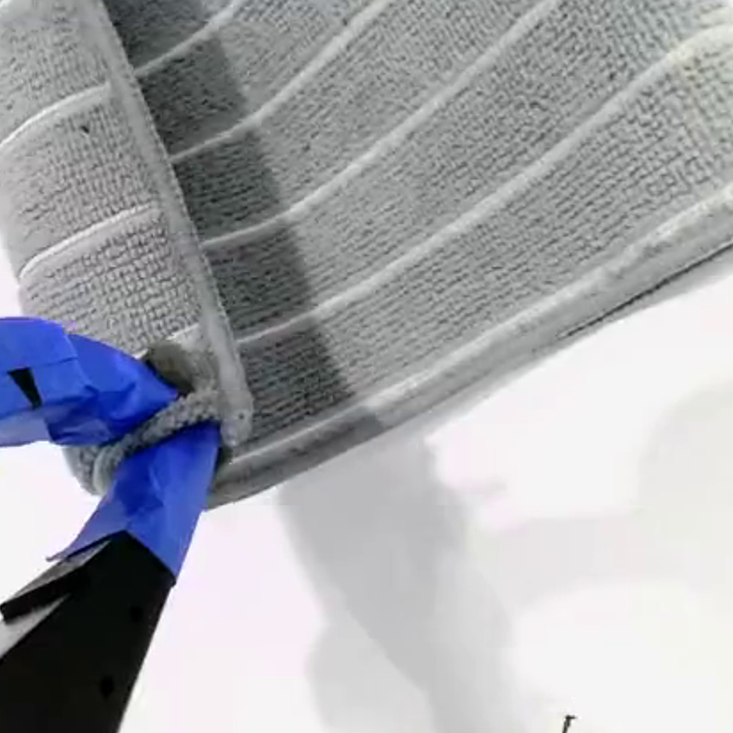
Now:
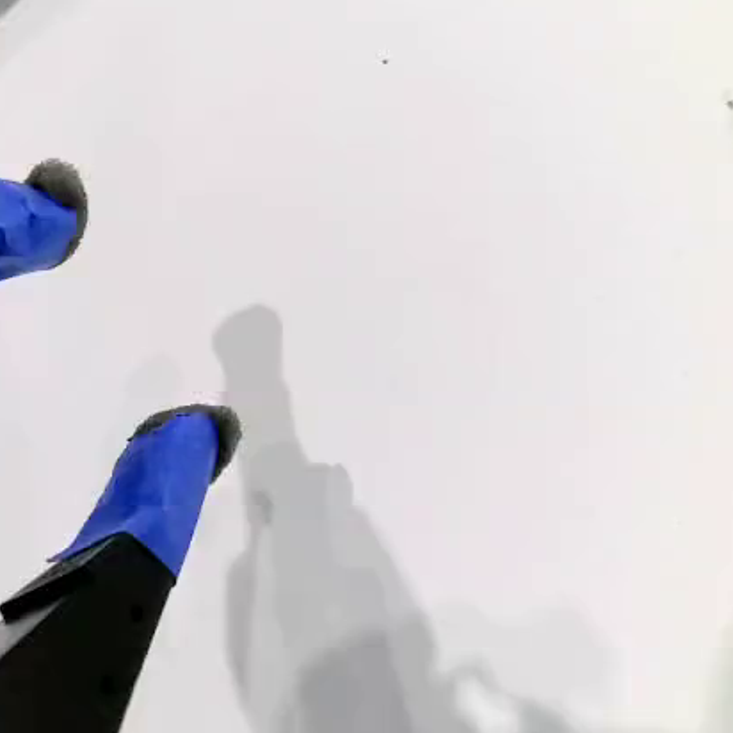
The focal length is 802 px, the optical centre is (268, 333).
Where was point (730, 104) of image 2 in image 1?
out of view
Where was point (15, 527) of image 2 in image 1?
[370, 585]
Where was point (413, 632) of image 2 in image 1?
out of view
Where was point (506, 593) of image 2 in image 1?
out of view
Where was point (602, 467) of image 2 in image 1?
out of view
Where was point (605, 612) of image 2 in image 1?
out of view
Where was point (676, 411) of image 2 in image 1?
out of view
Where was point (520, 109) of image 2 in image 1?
out of view
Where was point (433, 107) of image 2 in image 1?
out of view
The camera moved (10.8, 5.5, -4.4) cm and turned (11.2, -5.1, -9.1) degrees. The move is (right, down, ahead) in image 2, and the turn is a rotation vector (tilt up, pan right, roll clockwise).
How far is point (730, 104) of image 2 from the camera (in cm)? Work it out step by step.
Match in image 1: out of view, so can't triangulate
Depth ≈ 13.0 cm
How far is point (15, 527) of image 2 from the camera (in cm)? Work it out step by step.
Match in image 1: (370, 585)
Lens distortion: small
With the camera's turn undone = (370, 585) rotated by (-11.2, 5.1, 9.1) degrees = (397, 797)
Disparity in x = 397 - 15 = 382 px
Pixels from centre = 397 - 268 = 129 px
Depth = (focal length * move right - pixels from centre * move ahead) / disparity = (802 * 10.8 - 129 * (-4.4)) / 382 = (8661.6 - (-567.6)) / 382 = 9229.2 / 382 = 24.2 cm
